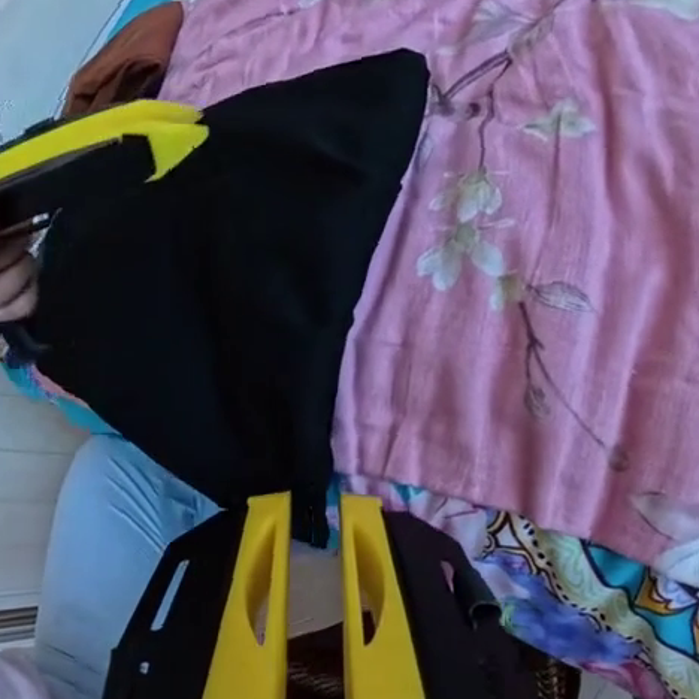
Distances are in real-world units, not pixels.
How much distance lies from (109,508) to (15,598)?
68.81 inches

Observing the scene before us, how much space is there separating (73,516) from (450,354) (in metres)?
0.519

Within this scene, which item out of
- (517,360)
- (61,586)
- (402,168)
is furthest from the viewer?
(61,586)

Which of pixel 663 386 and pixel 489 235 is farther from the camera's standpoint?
pixel 489 235

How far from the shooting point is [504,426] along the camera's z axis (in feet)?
0.671

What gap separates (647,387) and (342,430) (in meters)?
0.178

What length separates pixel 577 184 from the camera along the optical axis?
0.707 ft

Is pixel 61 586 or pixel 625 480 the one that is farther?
pixel 61 586

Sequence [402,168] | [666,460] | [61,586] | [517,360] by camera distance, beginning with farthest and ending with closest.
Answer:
[61,586], [402,168], [517,360], [666,460]

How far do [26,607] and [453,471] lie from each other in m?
2.236

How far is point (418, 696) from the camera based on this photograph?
0.052 m

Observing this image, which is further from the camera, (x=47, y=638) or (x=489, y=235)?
(x=47, y=638)

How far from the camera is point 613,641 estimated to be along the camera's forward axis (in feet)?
0.591

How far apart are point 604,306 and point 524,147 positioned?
4.54 inches

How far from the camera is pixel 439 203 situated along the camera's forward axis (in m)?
0.266

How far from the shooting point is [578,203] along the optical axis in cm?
21.2

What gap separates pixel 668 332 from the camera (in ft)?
0.546

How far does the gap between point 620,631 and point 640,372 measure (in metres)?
0.143

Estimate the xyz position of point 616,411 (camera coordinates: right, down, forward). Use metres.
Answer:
(0.123, 0.020, 0.173)

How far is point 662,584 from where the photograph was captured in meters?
0.147

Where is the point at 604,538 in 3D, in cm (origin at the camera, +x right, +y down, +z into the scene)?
(12.6, 8.0, 16.8)

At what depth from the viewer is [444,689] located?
53mm

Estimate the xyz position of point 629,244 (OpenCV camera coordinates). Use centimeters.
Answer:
(13.9, -6.3, 19.2)
